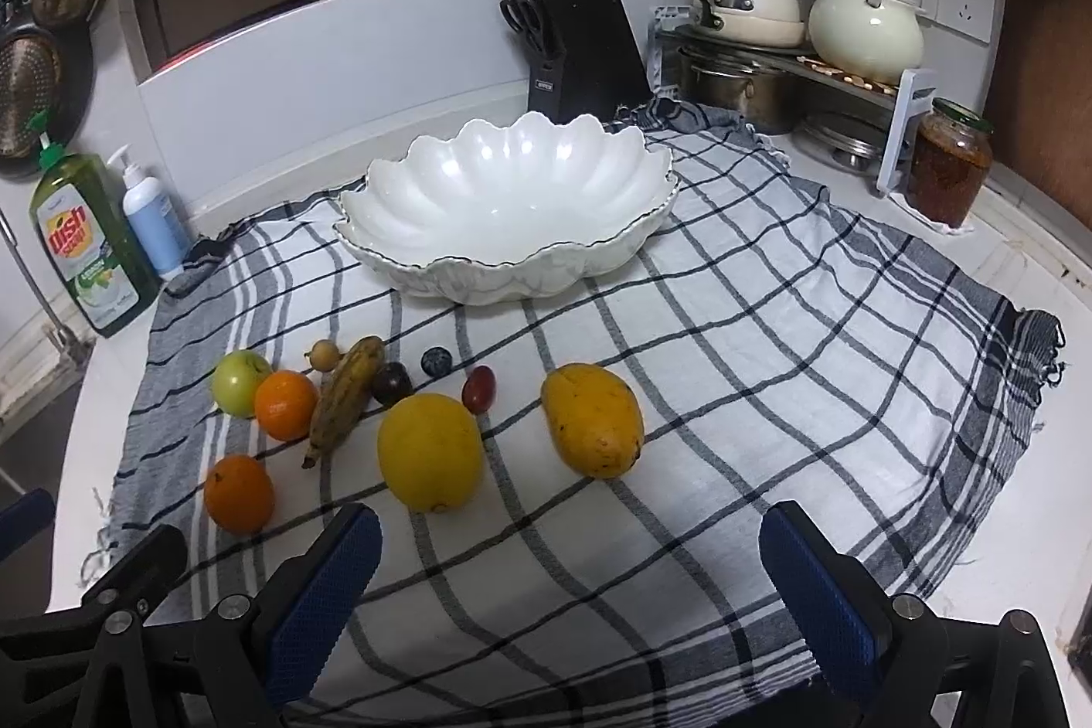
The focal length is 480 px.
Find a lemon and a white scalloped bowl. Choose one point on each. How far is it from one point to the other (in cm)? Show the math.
Lemon: at (431, 458), depth ~ 21.2 cm
White scalloped bowl: at (491, 214), depth ~ 43.2 cm
Offset in the image plane ~ 18.7 cm
Depth offset = 43.2 - 21.2 = 22.0 cm
Total distance = sqrt(offset in the image plane**2 + depth offset**2) = sqrt(18.7**2 + 22.0**2) = 28.9 cm
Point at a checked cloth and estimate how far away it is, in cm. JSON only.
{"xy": [569, 622], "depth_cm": 22.9}
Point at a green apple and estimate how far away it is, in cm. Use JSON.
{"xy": [238, 375], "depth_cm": 26.4}
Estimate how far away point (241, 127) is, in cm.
43.7
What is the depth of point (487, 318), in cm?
34.3
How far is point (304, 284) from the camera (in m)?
0.393
